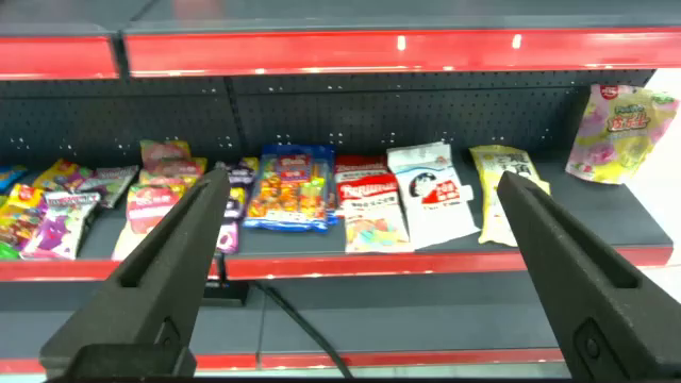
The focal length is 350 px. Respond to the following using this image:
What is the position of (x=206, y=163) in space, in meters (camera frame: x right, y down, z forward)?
(-0.314, -0.081, 0.817)

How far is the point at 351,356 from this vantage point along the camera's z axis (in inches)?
36.16

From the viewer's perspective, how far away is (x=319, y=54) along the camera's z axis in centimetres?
35.7

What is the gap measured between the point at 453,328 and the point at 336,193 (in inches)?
21.06

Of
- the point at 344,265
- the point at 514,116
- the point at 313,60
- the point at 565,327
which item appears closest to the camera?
the point at 565,327

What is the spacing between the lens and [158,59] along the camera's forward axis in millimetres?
357

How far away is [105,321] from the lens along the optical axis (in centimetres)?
6.9

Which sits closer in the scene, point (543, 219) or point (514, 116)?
point (543, 219)

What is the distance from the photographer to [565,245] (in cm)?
9.1

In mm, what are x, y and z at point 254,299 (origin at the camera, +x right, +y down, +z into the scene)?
(-247, 292, 1004)

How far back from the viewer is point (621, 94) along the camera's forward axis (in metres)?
0.70

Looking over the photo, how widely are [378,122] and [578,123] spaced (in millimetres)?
463

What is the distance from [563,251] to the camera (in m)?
0.09

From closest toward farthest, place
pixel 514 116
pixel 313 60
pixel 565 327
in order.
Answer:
1. pixel 565 327
2. pixel 313 60
3. pixel 514 116

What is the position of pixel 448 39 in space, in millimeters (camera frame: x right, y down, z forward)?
(110, -161, 354)

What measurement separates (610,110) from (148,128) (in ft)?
3.23

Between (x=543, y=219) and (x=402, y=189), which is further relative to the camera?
(x=402, y=189)

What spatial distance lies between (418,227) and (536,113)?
1.292ft

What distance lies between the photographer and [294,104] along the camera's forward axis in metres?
0.74

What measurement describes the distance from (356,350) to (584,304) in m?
0.91

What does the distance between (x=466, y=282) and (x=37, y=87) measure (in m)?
1.15

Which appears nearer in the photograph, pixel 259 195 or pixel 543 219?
pixel 543 219

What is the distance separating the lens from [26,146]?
80.7 cm
